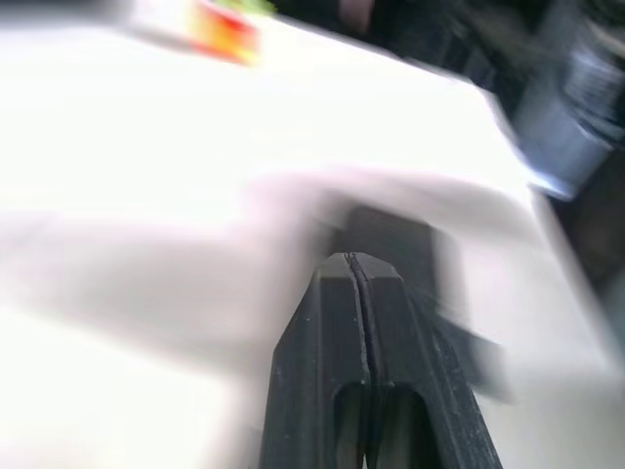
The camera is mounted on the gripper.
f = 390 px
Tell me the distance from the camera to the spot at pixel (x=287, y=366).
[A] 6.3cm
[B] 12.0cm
A
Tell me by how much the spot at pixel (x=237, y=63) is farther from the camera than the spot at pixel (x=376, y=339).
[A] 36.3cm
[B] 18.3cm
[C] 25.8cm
A
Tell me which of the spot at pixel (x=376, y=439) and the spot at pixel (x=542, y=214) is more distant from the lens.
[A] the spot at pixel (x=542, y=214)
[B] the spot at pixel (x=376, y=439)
A
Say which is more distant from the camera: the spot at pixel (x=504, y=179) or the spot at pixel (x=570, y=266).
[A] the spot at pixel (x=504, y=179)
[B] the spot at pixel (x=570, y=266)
A
